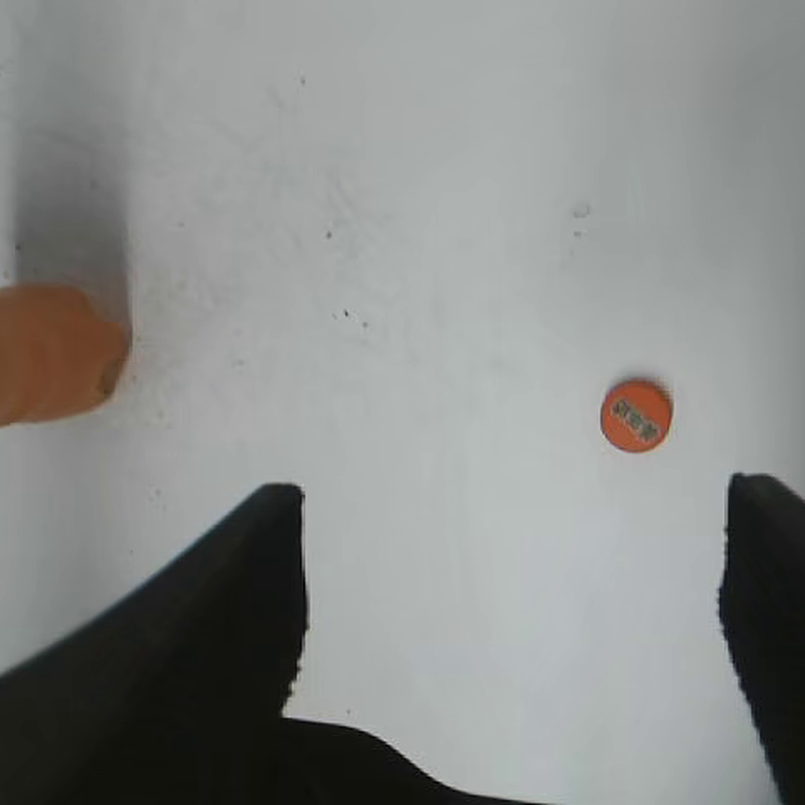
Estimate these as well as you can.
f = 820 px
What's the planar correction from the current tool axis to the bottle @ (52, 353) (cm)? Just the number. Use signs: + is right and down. -19, 6
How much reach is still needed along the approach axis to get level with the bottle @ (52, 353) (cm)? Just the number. 22
